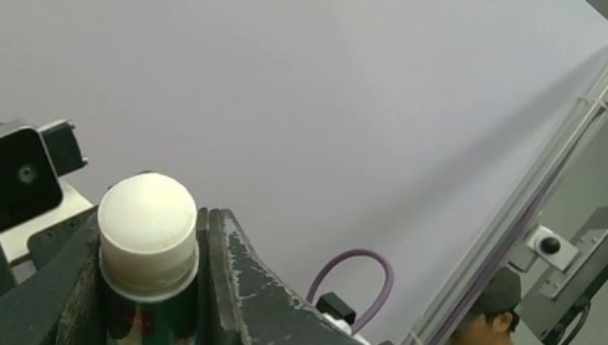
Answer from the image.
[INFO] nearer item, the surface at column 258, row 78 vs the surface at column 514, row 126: surface at column 258, row 78
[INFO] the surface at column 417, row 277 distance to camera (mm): 920
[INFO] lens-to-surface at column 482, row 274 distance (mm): 920
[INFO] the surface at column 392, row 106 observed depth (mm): 845
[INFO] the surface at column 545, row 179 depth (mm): 910
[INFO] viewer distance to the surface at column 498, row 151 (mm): 907
